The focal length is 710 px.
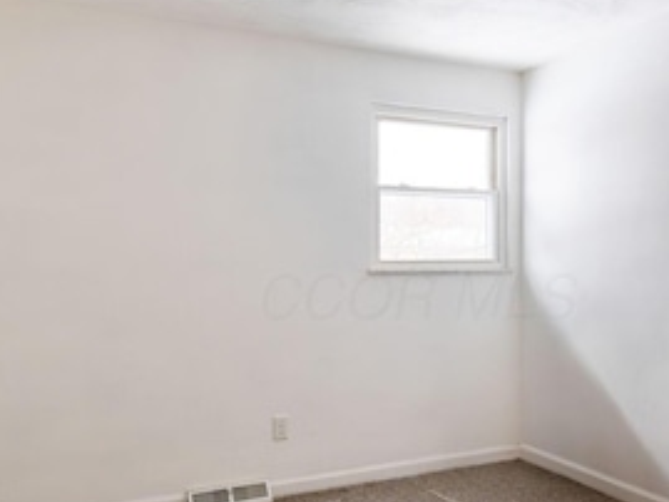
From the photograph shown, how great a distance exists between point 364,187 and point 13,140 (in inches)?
65.4

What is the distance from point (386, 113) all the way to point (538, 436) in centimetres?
207

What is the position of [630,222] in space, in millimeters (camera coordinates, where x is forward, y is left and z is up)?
(3358, -1469, 138)

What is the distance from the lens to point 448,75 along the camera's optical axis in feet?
13.5

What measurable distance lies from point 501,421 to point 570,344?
2.30 feet

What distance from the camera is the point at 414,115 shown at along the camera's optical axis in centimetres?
405

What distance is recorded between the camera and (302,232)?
3764 millimetres

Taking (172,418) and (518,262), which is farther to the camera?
(518,262)

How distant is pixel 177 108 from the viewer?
3561 mm

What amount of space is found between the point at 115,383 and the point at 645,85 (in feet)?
9.41

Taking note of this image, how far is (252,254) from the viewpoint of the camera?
3.67m

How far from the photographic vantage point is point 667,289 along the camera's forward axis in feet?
10.2

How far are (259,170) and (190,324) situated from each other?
0.85 meters

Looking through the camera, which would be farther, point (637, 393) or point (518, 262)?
point (518, 262)

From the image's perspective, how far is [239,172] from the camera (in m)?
3.66

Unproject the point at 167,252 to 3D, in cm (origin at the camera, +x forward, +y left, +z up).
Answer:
(352, 78, -2)

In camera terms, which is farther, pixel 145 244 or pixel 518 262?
pixel 518 262

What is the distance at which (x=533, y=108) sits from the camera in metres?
4.14

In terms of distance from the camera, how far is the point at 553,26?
11.3 feet

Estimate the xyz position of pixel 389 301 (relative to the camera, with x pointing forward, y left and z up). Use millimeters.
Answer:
(3927, -321, -292)

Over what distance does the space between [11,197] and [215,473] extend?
5.16 feet
